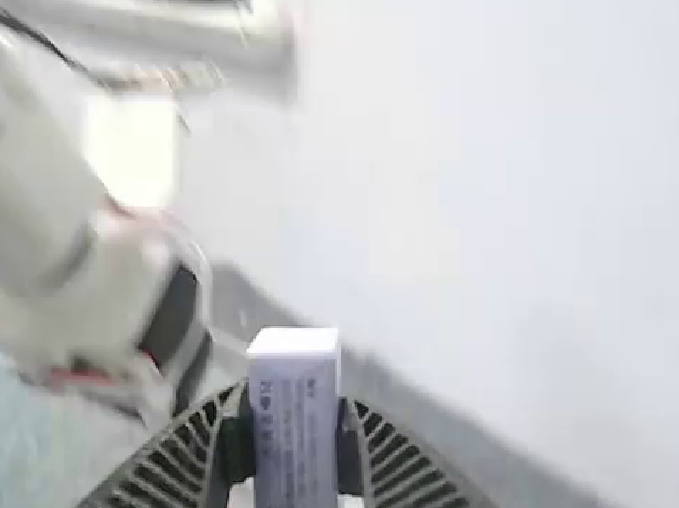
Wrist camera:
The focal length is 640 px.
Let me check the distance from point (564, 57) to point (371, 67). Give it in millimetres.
169

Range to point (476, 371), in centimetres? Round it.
54

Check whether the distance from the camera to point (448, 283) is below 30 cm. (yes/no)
no

